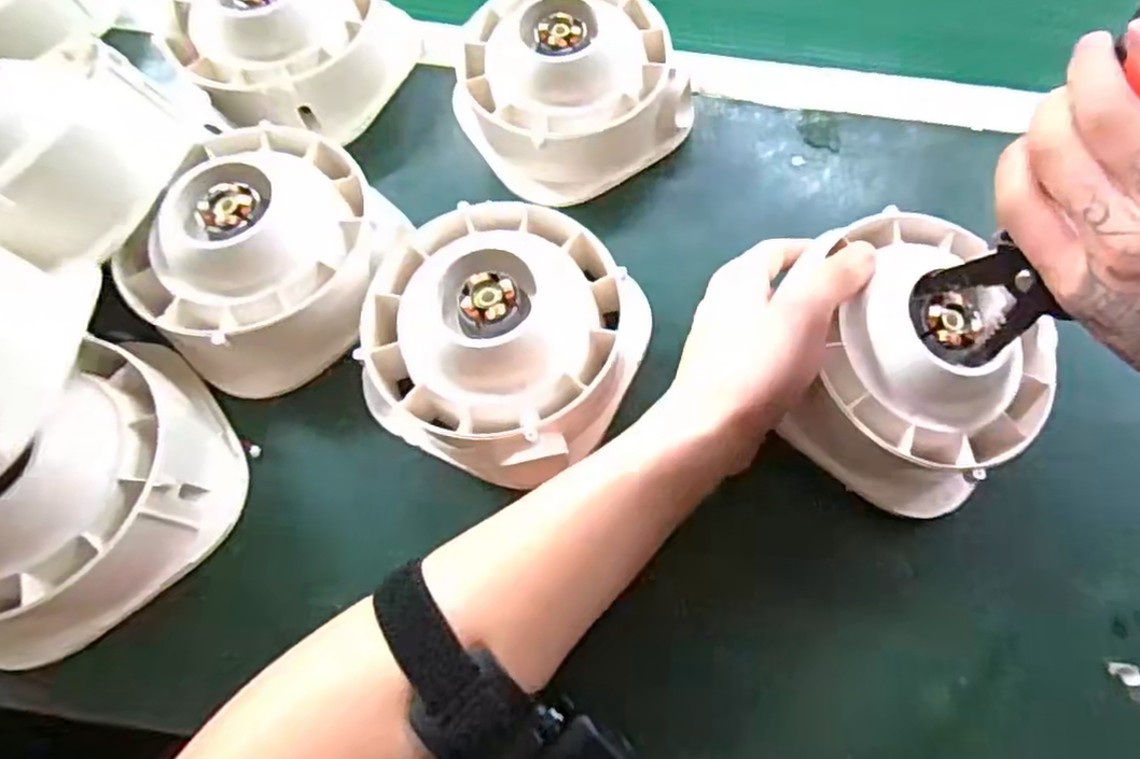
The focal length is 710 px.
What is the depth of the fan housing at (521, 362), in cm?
36.7
